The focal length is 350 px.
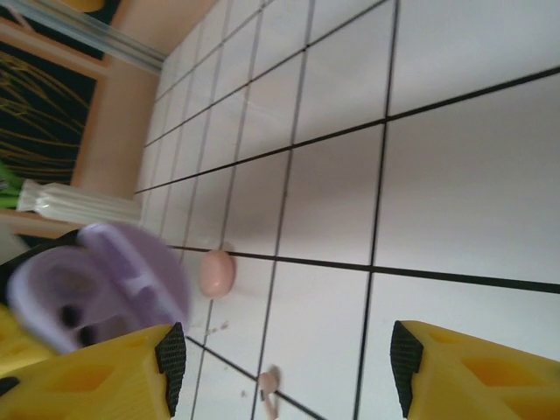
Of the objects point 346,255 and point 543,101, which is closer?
point 543,101

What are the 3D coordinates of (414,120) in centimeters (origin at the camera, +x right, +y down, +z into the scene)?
(8.4, -5.8, 21.5)

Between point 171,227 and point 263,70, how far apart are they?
10.20 inches

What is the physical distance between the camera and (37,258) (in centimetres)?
10.3

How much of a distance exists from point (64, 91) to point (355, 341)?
30.50 inches

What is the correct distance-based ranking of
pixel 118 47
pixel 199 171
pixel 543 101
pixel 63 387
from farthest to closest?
pixel 118 47 → pixel 199 171 → pixel 543 101 → pixel 63 387

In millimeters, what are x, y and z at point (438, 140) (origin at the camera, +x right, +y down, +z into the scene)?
(92, -42, 199)

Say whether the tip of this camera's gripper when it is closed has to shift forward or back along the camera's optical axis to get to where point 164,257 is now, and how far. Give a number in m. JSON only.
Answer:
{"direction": "forward", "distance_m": 0.024}

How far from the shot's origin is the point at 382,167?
226mm

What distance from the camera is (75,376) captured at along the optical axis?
70mm

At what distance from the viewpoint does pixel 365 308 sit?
0.704ft

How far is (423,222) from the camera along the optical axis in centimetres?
19.6

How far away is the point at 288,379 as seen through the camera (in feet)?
0.831

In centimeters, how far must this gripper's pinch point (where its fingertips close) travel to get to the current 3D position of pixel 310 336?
16.2

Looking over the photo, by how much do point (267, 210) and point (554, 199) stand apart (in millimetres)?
216

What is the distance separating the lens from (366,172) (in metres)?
0.237

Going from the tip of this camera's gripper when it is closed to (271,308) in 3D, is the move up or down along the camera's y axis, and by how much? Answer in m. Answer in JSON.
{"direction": "down", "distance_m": 0.044}

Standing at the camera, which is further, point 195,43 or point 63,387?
point 195,43

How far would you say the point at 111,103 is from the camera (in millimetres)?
761

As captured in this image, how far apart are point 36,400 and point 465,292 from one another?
17.5 centimetres

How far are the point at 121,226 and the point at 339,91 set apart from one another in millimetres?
218

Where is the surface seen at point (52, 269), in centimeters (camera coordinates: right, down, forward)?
(-6.9, 1.7, 10.3)

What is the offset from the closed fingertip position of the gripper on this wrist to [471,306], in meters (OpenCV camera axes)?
(0.091, 0.011, 0.074)

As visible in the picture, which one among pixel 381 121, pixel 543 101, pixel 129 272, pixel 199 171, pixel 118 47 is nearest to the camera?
pixel 129 272

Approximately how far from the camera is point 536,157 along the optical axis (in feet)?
0.518

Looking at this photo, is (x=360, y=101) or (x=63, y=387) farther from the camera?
(x=360, y=101)

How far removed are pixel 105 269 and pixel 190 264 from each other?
321 mm
